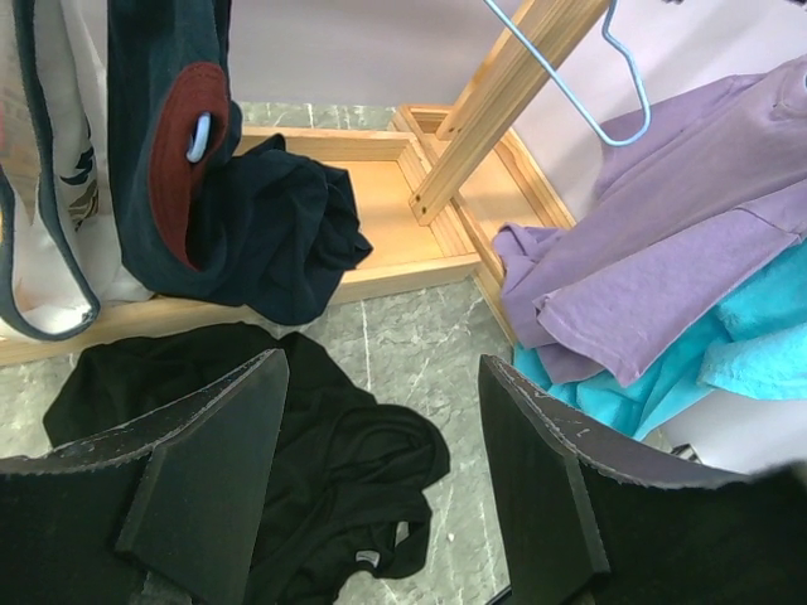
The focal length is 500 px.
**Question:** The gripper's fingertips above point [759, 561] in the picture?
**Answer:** Yes.

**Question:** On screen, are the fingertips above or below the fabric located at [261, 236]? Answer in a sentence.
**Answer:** In the frame, the fingertips are below the fabric located at [261, 236].

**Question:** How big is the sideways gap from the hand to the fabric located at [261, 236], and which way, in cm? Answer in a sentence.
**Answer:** Measured sideways from the fingers, the position of the fabric located at [261, 236] is 12 centimetres to the left.

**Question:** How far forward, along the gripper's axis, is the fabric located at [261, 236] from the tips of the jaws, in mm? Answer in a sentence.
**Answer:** The fabric located at [261, 236] lies ahead of the gripper tips, along the gripper axis, by 244 millimetres.

